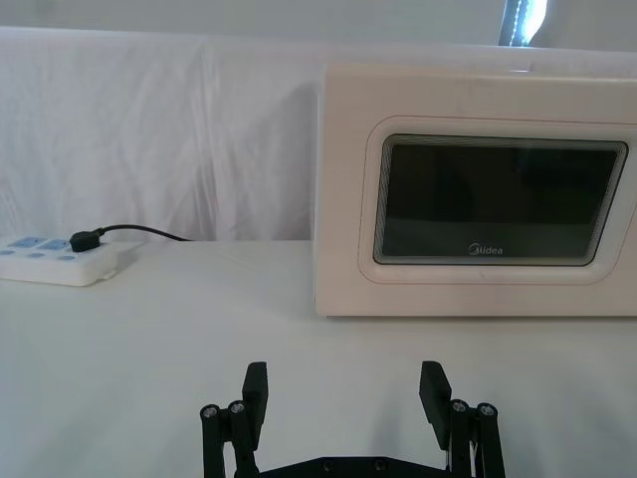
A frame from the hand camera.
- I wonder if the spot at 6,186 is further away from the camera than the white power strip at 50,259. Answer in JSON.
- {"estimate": true}
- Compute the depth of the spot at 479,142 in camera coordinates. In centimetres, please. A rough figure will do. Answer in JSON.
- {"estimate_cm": 35}
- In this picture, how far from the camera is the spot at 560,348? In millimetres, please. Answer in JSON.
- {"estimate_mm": 390}
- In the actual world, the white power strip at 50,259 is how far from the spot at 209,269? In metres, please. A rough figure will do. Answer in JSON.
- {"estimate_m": 0.19}
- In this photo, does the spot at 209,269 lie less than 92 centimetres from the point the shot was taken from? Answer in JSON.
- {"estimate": true}
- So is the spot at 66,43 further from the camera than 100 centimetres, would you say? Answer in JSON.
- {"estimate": false}
